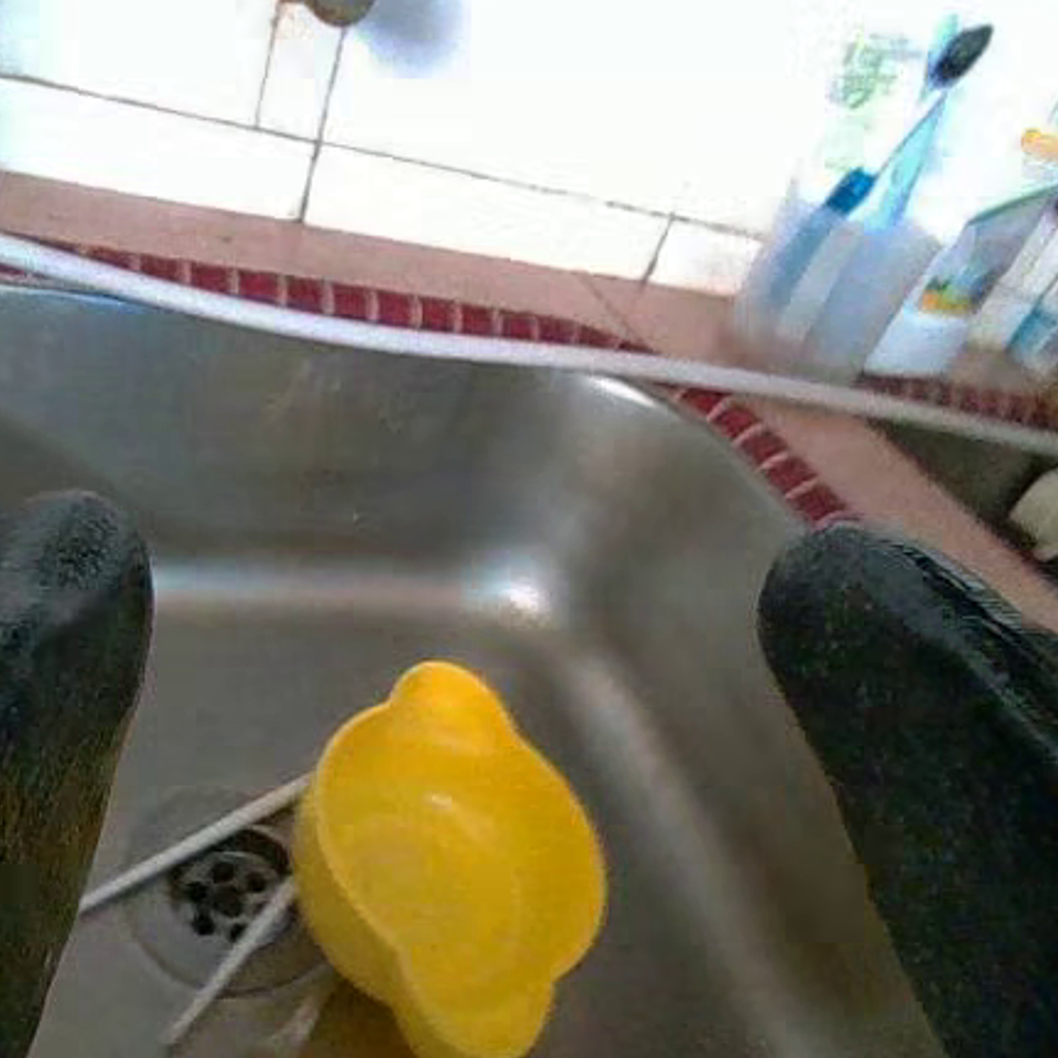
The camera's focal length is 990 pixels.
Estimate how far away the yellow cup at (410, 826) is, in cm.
30.5
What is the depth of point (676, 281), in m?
0.520
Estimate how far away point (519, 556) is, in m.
0.466
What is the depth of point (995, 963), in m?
0.068
